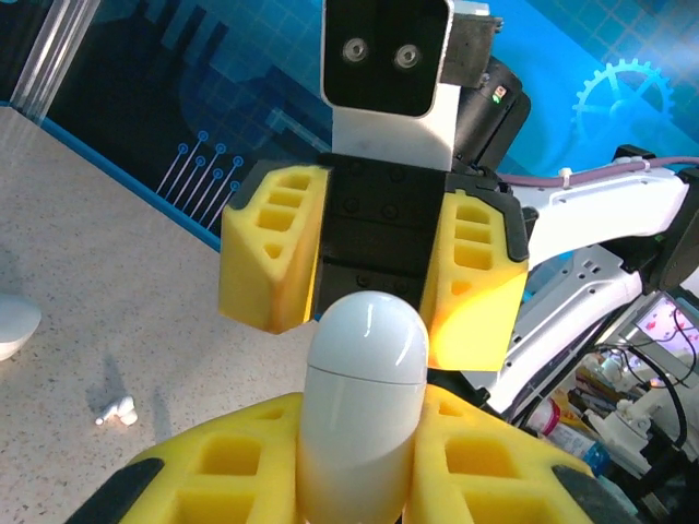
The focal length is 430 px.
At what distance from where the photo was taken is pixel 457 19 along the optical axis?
13.9cm

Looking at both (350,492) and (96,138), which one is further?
(96,138)

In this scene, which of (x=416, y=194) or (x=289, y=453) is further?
(x=416, y=194)

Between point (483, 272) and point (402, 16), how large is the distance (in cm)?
8.9

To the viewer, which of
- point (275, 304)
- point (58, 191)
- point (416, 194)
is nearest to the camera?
point (275, 304)

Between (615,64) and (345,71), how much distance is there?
0.704m

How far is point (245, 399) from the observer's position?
17.57 inches

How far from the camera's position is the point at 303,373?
21.90 inches

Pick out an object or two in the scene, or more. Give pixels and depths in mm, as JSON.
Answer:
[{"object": "bench", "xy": [109, 274], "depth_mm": 476}]

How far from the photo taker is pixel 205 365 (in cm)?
45.1

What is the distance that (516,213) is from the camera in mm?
137

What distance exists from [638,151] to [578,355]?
1.489 ft

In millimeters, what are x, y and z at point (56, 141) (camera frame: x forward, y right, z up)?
(667, -465, 190)

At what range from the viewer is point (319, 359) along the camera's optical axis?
0.069 meters

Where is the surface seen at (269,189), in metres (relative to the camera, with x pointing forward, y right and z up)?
(0.135, -0.025, 0.023)

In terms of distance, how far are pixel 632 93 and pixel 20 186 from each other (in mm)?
884

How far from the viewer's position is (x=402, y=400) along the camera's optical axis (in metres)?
0.066

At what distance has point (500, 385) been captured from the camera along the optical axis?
425mm
